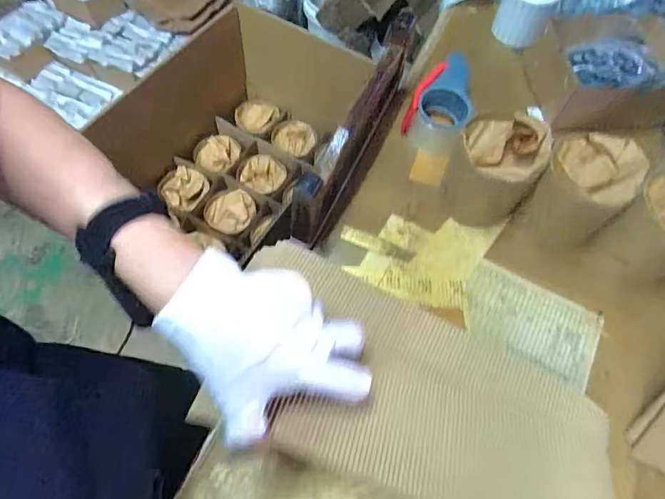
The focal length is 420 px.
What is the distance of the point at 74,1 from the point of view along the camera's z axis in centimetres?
153.4

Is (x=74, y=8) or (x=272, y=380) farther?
(x=74, y=8)

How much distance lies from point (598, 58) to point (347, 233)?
0.467 meters

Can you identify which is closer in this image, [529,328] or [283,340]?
[283,340]

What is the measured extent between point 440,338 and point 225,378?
233 millimetres

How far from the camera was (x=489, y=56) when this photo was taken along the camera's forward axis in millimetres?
814

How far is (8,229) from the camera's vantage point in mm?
1443

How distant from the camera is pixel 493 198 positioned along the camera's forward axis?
1.784ft

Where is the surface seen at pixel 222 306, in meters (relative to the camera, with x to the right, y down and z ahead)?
(-0.076, 0.039, 0.291)

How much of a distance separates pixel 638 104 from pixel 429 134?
315 mm

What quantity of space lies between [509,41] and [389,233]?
47.4 centimetres

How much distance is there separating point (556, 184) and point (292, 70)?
65.7 centimetres

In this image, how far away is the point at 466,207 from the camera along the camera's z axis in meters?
0.565

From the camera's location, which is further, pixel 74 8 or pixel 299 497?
pixel 74 8

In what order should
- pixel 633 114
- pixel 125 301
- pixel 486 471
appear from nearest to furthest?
pixel 125 301 < pixel 486 471 < pixel 633 114

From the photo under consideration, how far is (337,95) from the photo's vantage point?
3.154 ft

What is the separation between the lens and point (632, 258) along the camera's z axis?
0.517 m

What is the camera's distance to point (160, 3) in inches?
61.18

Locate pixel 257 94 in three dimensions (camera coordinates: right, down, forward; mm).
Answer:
(-181, -377, 1028)

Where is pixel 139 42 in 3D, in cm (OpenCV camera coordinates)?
(-68.5, -73.6, 150.2)

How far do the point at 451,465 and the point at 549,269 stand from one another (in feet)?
1.036

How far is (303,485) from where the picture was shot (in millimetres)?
426

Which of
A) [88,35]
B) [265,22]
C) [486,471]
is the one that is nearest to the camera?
[486,471]
